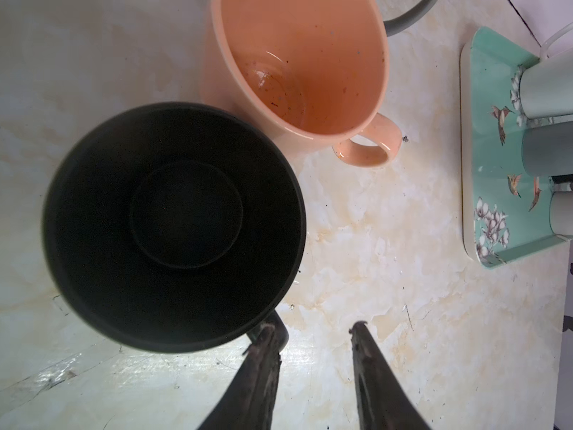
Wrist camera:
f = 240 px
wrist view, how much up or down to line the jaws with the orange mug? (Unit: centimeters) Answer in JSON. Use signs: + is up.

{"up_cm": 9.7}

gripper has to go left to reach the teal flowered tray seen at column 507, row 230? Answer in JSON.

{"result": false}

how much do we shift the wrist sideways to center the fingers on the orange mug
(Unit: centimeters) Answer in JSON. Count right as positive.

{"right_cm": -0.8}

